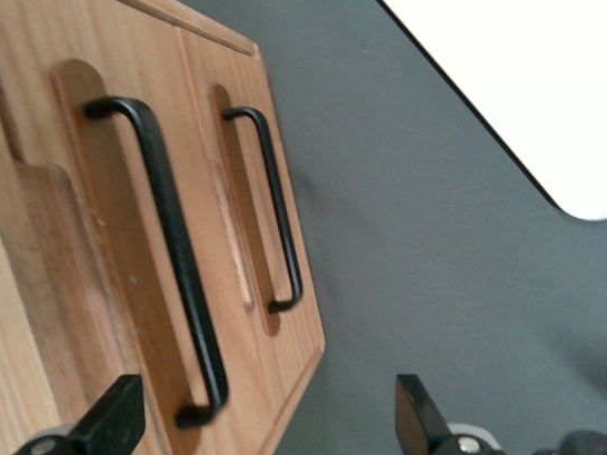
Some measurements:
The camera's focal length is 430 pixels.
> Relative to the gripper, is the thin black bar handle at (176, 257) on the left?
Yes
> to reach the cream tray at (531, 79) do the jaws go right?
Yes
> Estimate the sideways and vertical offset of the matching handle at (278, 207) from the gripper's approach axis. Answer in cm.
It's 0.2 cm left and 5.1 cm up in the gripper's frame.
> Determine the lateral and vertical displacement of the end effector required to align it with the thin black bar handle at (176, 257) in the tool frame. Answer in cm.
Move 4.5 cm left and 3.6 cm up.
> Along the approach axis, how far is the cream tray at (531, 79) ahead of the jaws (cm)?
Still 24.2 cm.
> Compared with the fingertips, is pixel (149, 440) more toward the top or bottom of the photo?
Pixel (149, 440) is nearer the bottom of the photo than the fingertips.
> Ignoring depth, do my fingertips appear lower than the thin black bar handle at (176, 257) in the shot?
Yes.
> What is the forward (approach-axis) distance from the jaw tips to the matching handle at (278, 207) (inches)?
That'd be 7.6 in.
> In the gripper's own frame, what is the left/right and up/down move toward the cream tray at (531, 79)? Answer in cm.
The alignment correction needed for the cream tray at (531, 79) in the gripper frame is 22.0 cm right and 16.1 cm up.
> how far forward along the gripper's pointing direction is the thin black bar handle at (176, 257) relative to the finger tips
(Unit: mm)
Still 53 mm.
